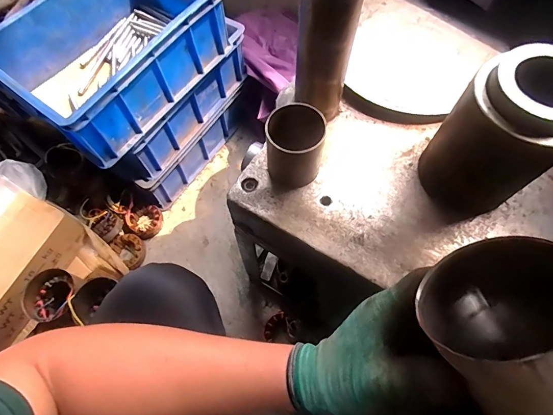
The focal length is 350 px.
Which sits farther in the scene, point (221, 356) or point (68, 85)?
point (68, 85)

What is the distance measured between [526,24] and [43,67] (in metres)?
0.924

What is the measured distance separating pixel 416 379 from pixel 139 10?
0.889 m

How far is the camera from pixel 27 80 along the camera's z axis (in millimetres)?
715

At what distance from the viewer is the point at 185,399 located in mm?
294

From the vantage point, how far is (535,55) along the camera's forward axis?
33.5 centimetres

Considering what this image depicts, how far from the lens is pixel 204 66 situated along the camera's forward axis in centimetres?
73.5

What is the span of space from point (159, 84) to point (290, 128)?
352 millimetres

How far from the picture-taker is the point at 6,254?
63.8cm

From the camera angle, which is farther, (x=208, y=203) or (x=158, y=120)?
(x=208, y=203)

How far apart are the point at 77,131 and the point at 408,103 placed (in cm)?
50.7

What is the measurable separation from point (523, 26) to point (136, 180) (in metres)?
0.806

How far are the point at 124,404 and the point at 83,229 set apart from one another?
55.5 centimetres

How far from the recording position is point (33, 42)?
0.681m

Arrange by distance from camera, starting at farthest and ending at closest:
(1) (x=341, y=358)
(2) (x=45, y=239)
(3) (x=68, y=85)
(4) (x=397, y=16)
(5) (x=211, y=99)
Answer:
1. (5) (x=211, y=99)
2. (3) (x=68, y=85)
3. (2) (x=45, y=239)
4. (4) (x=397, y=16)
5. (1) (x=341, y=358)

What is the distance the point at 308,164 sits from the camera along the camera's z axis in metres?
0.423

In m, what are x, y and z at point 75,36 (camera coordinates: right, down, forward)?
(-0.435, -0.368, 0.746)

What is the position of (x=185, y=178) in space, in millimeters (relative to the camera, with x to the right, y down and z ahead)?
(-248, -79, 944)

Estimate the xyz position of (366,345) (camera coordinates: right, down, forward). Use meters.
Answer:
(0.065, 0.102, 0.264)

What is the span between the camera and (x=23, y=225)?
654mm

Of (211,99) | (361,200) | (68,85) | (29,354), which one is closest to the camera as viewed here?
(29,354)

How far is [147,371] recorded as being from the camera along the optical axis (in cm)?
30.3

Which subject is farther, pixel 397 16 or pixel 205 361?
pixel 397 16
